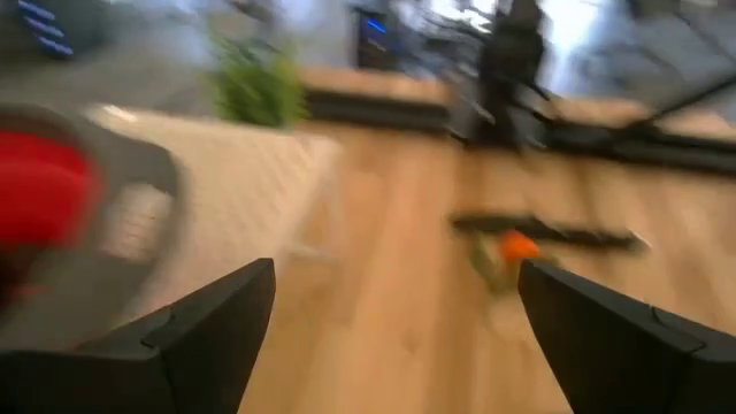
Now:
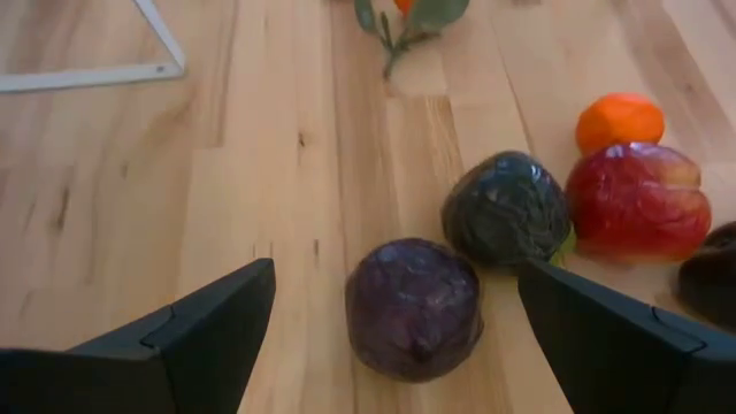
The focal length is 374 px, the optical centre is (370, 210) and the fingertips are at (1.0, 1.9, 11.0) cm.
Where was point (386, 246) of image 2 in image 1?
out of view
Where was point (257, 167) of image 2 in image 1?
[369, 355]
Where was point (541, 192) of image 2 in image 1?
out of view
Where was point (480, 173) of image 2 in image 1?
out of view
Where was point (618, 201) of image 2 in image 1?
out of view
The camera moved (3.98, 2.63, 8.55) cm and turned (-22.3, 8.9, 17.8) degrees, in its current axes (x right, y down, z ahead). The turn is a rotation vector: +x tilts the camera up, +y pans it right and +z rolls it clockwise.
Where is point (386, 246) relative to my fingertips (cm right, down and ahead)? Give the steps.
In image 1: out of view, so can't triangulate
Estimated depth ≈ 17.0 cm
Right of the camera = (x - centre x) * depth / focal length = (386 - 370) * 17.0 / 374 = 0.7 cm
Down from the camera = (y - centre y) * depth / focal length = (246 - 210) * 17.0 / 374 = 1.6 cm
From the fingertips = (right, down, depth) - fingertips = (0.7, 1.6, 17.0) - (1.0, 1.9, 11.0) = (-0.3, -0.3, 6.0) cm
Between the fingers? no
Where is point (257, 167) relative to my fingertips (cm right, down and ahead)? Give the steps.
In image 1: (369, 355)
Lens distortion: small
Without the rotation = (369, 355) rotated by (22.3, -8.9, -17.8) degrees = (333, 208)
Shift in x = 333 - 257 = 76 px
Pixels from centre = 333 - 370 = -37 px
Depth = (focal length * move right - pixels from centre * move ahead) / shift = (374 * 3.98 - (-37) * 8.55) / 76 = (1488.52 - (-316.35)) / 76 = 1804.87 / 76 = 23.7 cm
Right of the camera = (x - centre x) * depth / focal length = (257 - 370) * 23.7 / 374 = -7.2 cm
Down from the camera = (y - centre y) * depth / focal length = (167 - 210) * 23.7 / 374 = -2.7 cm
From the fingertips = (right, down, depth) - fingertips = (-7.2, -2.7, 23.7) - (1.0, 1.9, 11.0) = (-8.2, -4.6, 12.7) cm
Between the fingers? no
